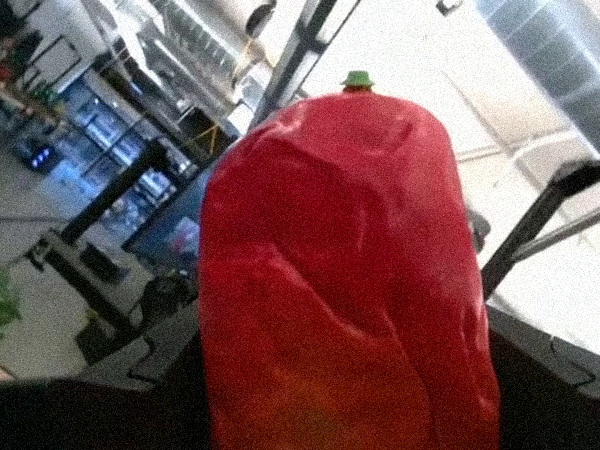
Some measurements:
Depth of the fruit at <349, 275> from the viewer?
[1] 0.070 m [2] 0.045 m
[1] 0.070 m
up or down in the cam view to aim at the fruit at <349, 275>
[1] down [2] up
[2] up
